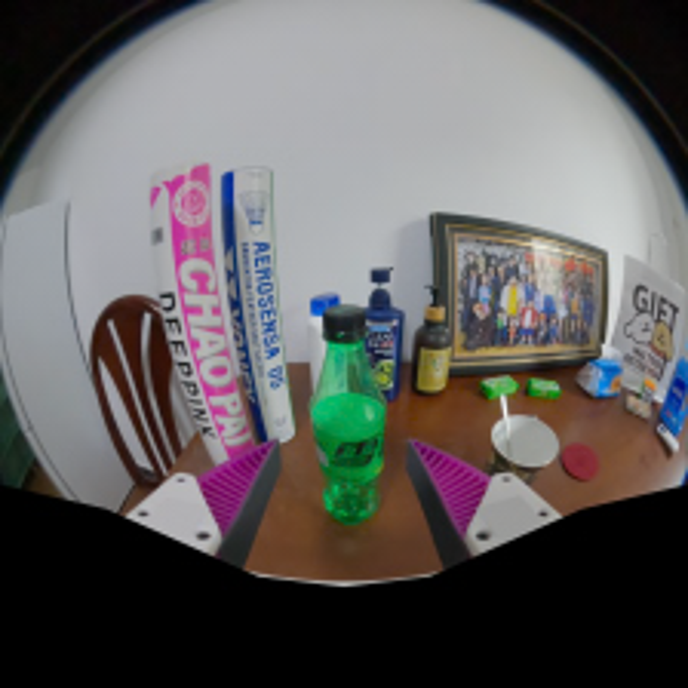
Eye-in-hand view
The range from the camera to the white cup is 10 inches.
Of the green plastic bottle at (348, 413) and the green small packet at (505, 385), the green plastic bottle is taller.
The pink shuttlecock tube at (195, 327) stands 15 inches high.
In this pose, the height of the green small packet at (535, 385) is 1 inch.
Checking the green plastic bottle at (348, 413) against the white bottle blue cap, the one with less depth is the green plastic bottle.
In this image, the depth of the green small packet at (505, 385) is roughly 19 inches.
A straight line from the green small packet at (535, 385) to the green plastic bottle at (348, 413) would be 19 inches long.
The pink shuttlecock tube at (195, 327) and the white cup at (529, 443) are 16 inches apart.
